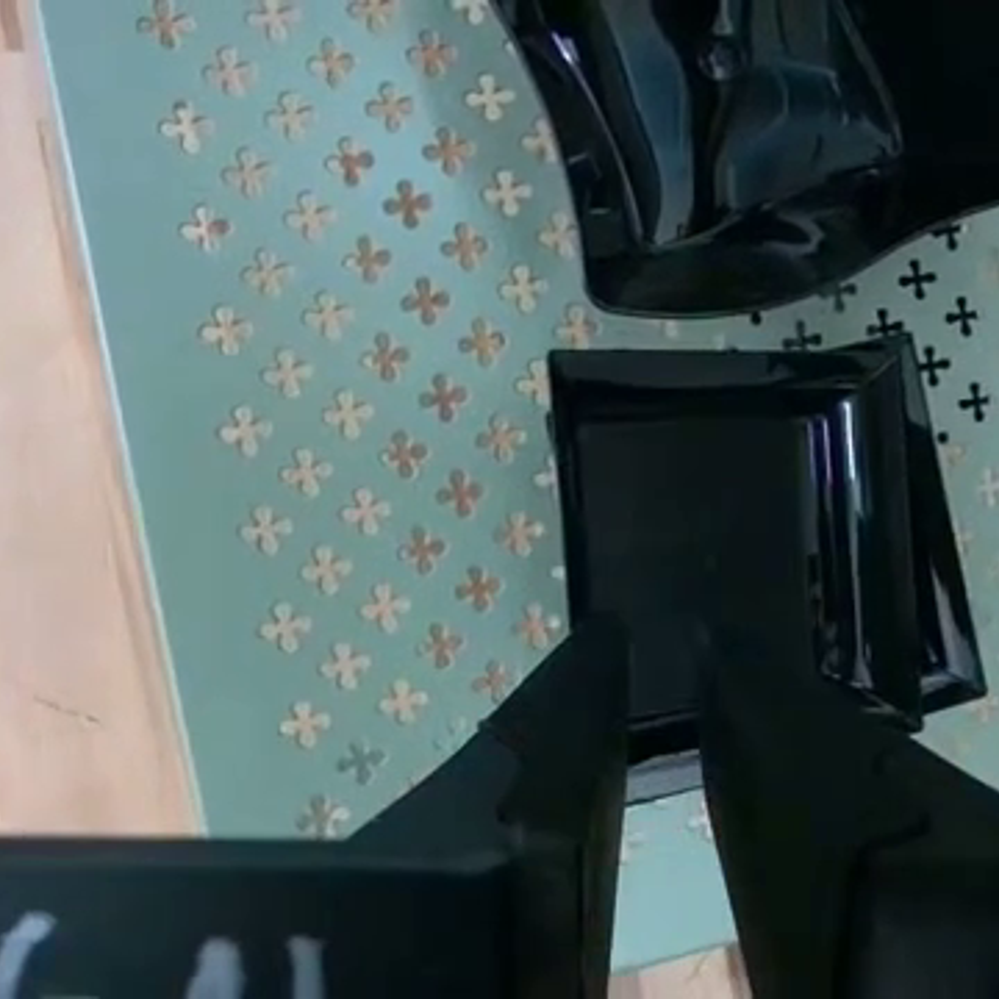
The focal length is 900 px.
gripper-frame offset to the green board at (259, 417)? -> Left by 2.5 inches, up by 0.8 inches, forward by 1.6 inches
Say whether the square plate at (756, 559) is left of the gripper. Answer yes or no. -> No
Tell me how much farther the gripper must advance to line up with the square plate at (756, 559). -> 1.2 inches
